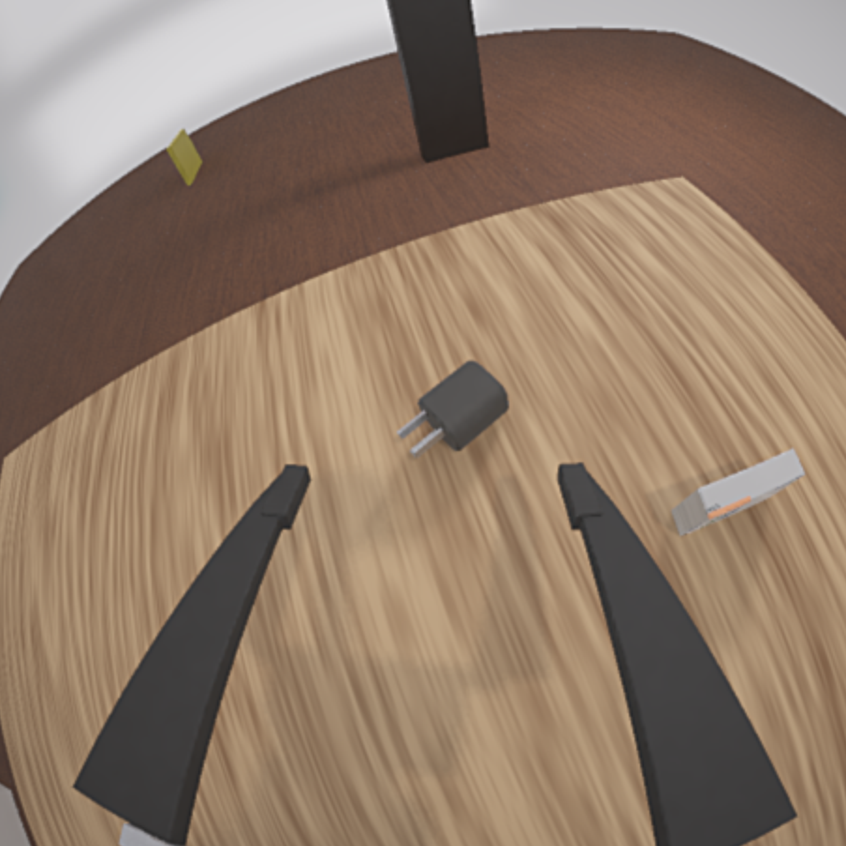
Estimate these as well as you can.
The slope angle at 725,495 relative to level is 0°.
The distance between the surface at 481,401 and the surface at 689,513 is 0.107 m.
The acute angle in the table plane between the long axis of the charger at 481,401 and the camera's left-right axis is 38°.
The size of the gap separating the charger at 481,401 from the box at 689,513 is 0.094 m.
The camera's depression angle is 60°.
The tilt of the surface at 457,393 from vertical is 90°.
